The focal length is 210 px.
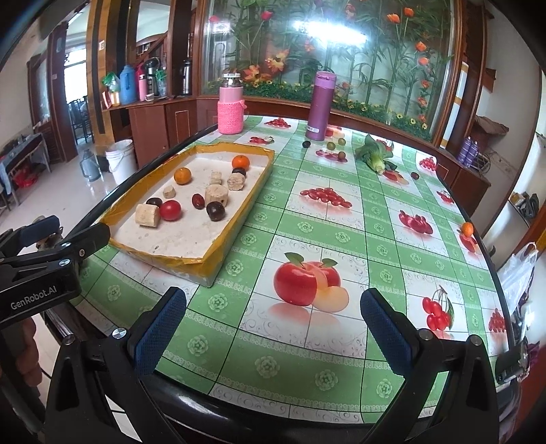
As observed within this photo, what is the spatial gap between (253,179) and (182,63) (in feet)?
5.11

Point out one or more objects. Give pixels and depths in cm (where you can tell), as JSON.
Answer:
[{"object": "red tomato", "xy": [170, 210], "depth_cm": 27.3}, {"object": "small orange", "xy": [467, 228]}, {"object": "leafy green vegetable", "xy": [375, 154], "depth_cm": 47.7}]

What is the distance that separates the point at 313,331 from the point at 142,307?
0.603 ft

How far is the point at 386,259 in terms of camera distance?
273mm

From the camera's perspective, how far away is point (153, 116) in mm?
1237

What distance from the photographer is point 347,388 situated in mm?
146

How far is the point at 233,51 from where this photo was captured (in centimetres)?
105.6

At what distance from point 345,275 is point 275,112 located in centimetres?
130.4

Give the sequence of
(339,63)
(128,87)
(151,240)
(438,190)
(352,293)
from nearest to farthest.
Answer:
(352,293), (151,240), (438,190), (339,63), (128,87)

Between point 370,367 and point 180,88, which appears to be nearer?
point 370,367

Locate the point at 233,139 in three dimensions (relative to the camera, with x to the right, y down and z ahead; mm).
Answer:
(-104, -245, 541)

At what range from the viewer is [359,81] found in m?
1.06

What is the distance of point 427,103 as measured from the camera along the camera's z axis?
3.220 ft

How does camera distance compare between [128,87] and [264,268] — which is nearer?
[264,268]

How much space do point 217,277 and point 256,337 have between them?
3.20 inches

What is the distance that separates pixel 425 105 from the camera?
994mm

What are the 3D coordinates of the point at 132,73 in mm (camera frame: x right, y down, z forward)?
(-1131, -1253, 1070)

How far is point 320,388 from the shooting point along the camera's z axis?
0.15 metres
